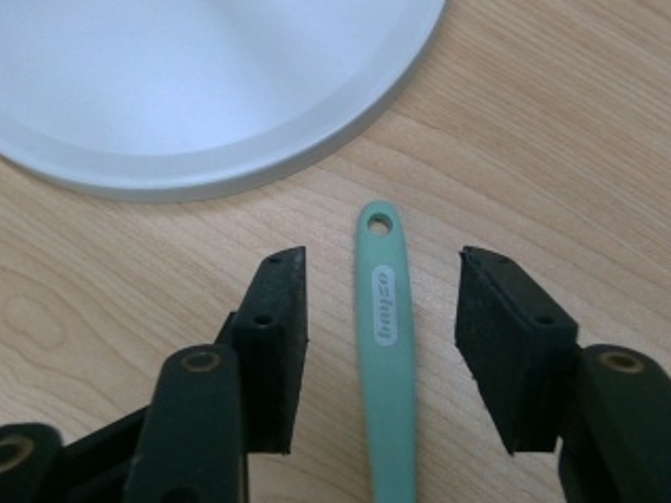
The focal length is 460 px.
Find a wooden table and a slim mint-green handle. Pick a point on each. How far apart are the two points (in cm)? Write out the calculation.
Wooden table: pixel (642, 139), depth ≈ 15.9 cm
Slim mint-green handle: pixel (385, 351), depth ≈ 13.8 cm
Gap across the image ≈ 11.5 cm
Depth gap = 15.9 - 13.8 = 2.1 cm
Straight-line distance = sqrt(gap across the image^2 + depth gap^2) = sqrt(11.5^2 + 2.1^2) = 11.7 cm
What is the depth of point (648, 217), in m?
0.153
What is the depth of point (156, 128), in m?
0.154
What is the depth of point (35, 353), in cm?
14.8
